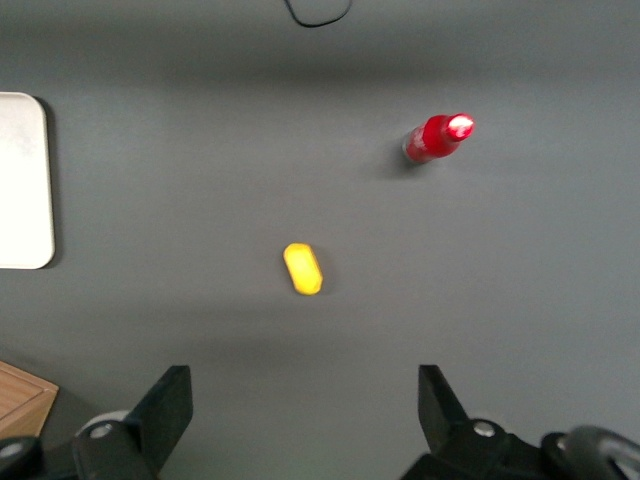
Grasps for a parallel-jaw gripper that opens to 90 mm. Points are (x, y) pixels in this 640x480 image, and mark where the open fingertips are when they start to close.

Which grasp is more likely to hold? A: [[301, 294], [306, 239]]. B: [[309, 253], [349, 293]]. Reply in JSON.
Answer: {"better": "A", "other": "finger_hits_object"}

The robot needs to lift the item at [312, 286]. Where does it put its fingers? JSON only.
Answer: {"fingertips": [[285, 273], [323, 260]]}

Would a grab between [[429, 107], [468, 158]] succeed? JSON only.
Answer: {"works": true}

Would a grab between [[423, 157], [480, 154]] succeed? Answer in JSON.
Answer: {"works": false, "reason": "slips"}

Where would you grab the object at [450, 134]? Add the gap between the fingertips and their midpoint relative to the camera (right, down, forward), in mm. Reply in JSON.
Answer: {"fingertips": [[438, 113], [455, 153]], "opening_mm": 49, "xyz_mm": [137, -120, 430]}

